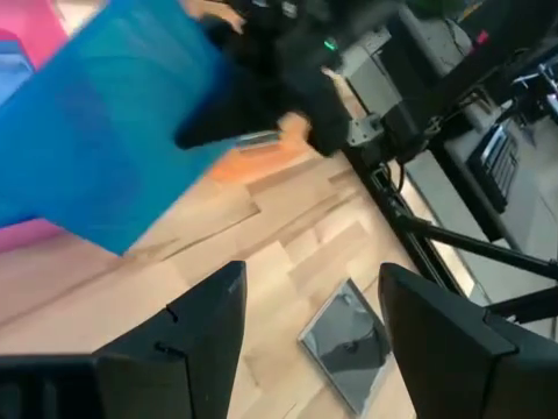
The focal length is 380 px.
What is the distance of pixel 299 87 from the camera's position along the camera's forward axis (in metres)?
0.235

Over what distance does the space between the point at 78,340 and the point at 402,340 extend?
317mm

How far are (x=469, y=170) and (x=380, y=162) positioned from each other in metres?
0.387

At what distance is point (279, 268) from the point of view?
19.83 inches

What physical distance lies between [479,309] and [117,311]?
1.129 feet

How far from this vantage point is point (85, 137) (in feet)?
0.875

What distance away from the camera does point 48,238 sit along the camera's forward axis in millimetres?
340

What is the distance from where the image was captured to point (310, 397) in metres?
0.447

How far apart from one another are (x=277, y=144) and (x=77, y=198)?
1.231ft

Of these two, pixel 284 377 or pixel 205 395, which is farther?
pixel 284 377

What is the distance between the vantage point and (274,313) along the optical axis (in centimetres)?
46.7

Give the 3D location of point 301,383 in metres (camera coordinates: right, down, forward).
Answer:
(0.027, 0.208, 0.447)

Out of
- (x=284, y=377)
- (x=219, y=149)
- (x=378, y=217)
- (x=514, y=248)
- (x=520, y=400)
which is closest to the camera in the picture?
(x=520, y=400)

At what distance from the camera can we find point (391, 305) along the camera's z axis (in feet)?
0.317

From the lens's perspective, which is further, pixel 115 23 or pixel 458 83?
pixel 458 83

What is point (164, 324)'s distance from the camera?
0.068 meters

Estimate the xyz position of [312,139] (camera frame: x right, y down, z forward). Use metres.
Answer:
(0.022, -0.047, 0.252)
